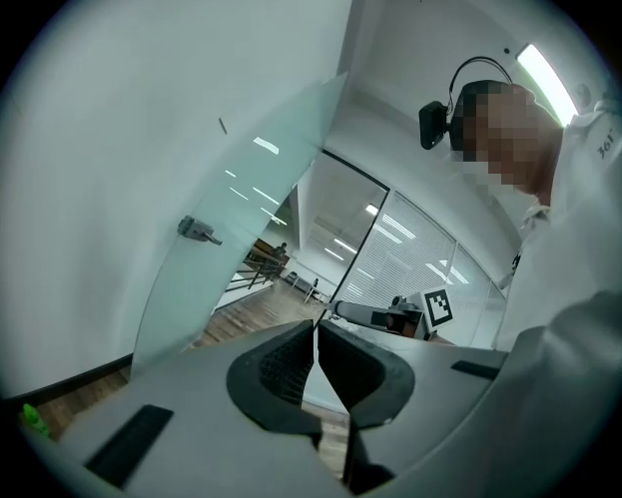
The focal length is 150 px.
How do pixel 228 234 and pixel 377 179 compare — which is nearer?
pixel 228 234

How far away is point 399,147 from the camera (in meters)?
1.56

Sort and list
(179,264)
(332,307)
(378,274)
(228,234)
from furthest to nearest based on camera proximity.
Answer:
(378,274), (228,234), (179,264), (332,307)

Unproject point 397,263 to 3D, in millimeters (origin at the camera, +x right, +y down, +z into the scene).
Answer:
(888, 154, 1412)

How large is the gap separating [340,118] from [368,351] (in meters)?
2.30

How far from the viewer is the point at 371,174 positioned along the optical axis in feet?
4.86

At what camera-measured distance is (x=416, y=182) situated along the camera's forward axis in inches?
59.95

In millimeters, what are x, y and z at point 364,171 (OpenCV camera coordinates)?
(582, -848, 1478)

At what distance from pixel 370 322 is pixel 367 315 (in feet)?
0.04

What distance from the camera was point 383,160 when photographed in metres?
1.51

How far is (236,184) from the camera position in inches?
24.63

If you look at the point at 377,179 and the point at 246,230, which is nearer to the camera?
the point at 246,230

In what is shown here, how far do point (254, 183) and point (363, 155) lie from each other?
136.8 cm

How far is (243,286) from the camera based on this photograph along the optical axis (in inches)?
111.31

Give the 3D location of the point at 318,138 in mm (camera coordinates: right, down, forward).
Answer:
(70, -1020, 1204)

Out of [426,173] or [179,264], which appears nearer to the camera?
[179,264]

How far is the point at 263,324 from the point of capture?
2.39 meters

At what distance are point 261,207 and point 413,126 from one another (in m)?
2.27

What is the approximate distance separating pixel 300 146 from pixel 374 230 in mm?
1011

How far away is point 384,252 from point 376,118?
1865mm

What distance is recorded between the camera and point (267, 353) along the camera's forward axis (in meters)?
0.06

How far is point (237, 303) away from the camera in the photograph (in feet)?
7.97

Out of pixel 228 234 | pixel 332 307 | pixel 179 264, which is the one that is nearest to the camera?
pixel 332 307
